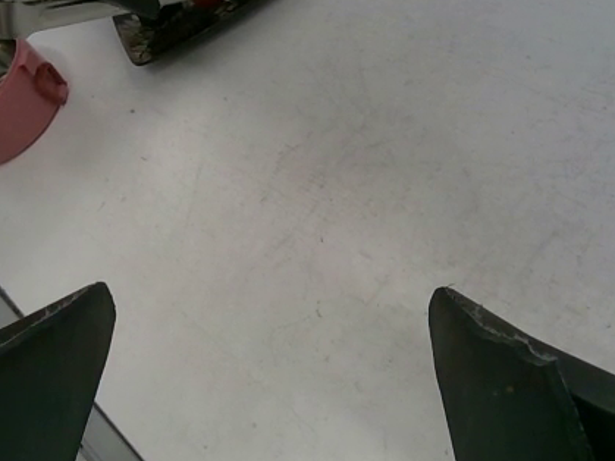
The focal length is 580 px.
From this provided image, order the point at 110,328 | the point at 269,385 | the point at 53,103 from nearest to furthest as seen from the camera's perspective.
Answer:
1. the point at 110,328
2. the point at 269,385
3. the point at 53,103

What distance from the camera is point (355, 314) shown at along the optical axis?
395 mm

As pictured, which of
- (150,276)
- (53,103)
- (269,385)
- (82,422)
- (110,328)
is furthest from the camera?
(53,103)

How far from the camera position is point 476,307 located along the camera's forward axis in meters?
0.13

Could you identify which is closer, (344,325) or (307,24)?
(344,325)

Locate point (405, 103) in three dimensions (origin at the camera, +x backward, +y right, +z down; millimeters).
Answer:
(-463, 79, -102)

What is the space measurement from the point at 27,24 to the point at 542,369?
0.42m

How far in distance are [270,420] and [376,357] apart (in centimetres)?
8.2

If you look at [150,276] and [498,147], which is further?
[150,276]

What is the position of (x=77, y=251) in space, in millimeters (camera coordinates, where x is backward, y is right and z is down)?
(-513, -208, 19)

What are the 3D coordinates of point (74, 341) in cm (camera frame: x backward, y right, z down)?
(-12.4, -5.1, 2.4)

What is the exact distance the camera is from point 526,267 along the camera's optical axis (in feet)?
1.22

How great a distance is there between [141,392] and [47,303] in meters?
0.14

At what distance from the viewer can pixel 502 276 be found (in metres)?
0.37

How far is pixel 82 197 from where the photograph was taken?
1.778ft

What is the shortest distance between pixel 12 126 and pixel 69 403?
1.787ft

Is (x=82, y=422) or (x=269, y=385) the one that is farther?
(x=269, y=385)

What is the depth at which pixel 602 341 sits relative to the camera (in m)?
0.34

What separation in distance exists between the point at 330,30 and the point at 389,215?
20.8 centimetres

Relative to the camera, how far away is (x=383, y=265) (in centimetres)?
40.5

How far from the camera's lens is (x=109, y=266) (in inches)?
19.34

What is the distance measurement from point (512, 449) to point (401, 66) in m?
0.42

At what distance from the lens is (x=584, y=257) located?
36.1 cm
